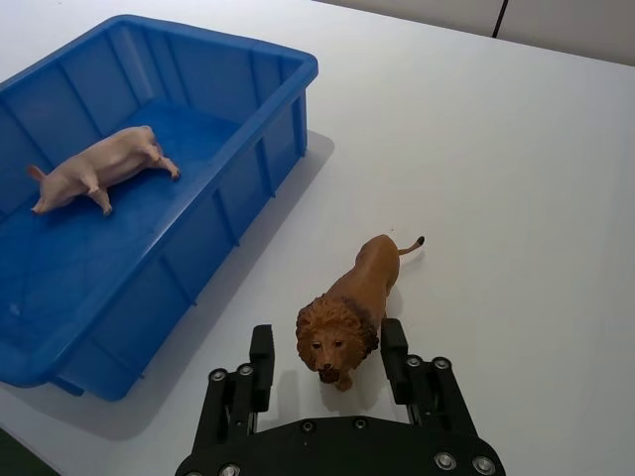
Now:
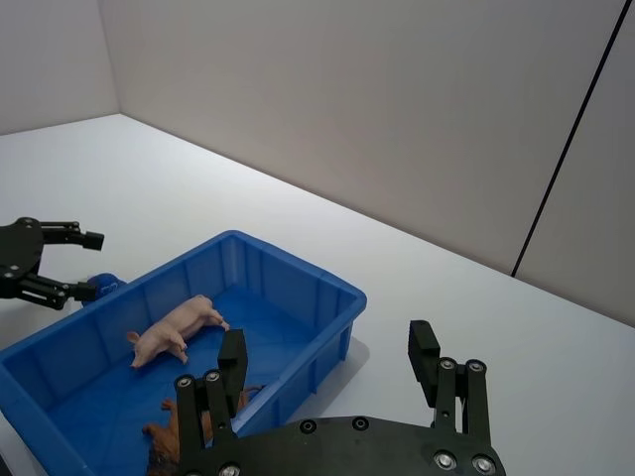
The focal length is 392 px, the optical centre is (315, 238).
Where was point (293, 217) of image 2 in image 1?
[215, 15]
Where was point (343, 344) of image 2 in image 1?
[299, 132]
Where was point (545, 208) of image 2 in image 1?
out of view
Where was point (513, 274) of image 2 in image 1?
[494, 34]
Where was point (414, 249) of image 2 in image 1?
[372, 26]
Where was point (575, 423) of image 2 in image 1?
[581, 174]
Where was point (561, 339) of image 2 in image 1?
[557, 93]
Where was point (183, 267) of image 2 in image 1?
[62, 74]
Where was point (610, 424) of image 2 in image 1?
[618, 167]
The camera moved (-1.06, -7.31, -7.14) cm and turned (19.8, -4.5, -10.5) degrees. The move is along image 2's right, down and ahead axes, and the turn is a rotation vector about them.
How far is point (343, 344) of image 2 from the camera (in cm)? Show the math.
Same point in image 1: (299, 132)
Lens distortion: small
Without the rotation = (299, 132) rotated by (-19.8, 4.5, 10.5) degrees = (337, 271)
Disparity in y = 271 - 344 = -73 px
Pixels from centre = 271 - 238 = 33 px
Depth = (focal length · move down - pixels from centre · move ahead) / disparity = (392 · (-7.31) - 33 · (-7.14)) / (-73) = (-2865.52 - (-235.62)) / (-73) = -2629.9 / (-73) = 36.0 cm
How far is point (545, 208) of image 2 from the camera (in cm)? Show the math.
Same point in image 1: out of view, so can't triangulate
Estimated depth ≈ 45.1 cm
